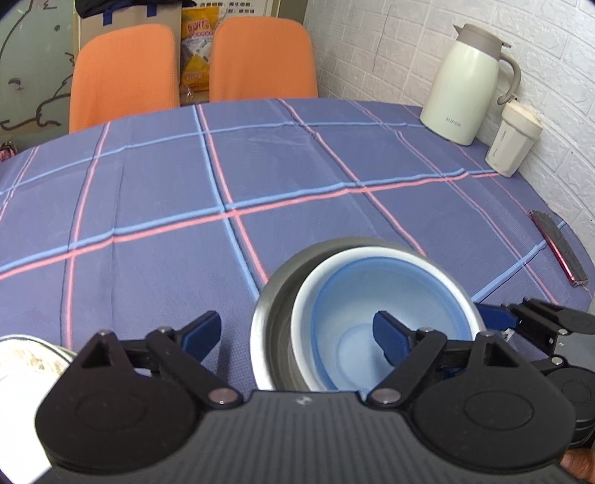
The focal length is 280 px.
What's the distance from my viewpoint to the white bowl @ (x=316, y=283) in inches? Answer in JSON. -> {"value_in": 5.8}
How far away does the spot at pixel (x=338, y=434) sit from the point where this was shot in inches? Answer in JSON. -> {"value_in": 1.9}
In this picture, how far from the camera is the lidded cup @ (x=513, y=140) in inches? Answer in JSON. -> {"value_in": 15.1}
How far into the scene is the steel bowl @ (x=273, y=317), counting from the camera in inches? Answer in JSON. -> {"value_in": 5.5}
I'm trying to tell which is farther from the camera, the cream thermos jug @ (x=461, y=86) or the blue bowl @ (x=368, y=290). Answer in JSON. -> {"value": "cream thermos jug"}
